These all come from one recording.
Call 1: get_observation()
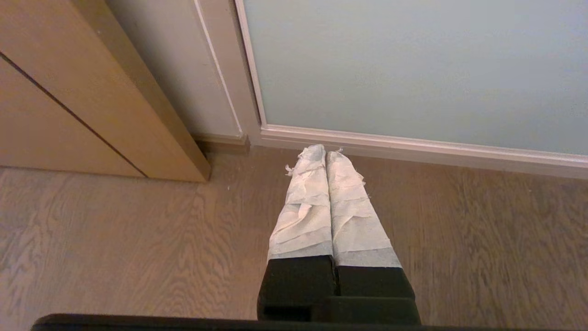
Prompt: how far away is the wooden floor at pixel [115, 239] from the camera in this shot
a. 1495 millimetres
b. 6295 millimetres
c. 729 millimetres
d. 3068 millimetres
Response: c

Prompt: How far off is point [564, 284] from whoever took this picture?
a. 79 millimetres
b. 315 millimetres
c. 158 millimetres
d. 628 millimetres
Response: d

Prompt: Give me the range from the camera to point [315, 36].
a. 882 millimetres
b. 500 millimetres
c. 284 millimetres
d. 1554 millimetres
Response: b

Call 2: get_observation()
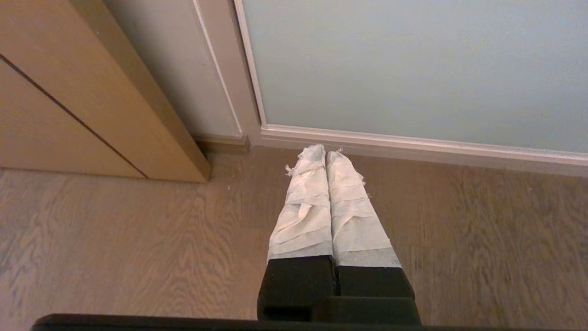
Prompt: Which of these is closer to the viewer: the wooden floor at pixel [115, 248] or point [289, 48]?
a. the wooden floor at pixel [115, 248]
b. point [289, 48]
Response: b

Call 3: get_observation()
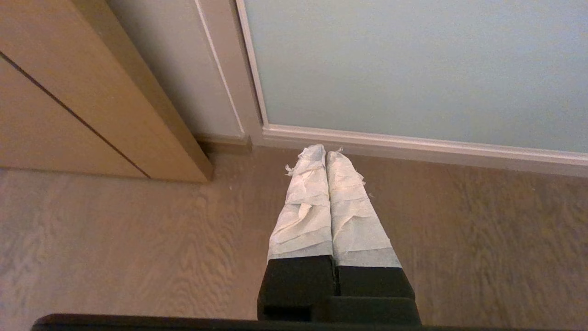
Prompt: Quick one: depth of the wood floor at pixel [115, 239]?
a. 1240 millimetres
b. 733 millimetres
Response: b

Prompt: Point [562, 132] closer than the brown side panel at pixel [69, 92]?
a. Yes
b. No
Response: b

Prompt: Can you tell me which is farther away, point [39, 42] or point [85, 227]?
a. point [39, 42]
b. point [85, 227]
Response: b

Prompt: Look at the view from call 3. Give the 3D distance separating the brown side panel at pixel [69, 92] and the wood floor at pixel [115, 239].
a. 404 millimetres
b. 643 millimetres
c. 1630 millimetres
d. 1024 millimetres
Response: a

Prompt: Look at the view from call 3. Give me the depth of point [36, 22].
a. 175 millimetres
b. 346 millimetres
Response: b

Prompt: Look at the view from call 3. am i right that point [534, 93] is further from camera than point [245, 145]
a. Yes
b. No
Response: b

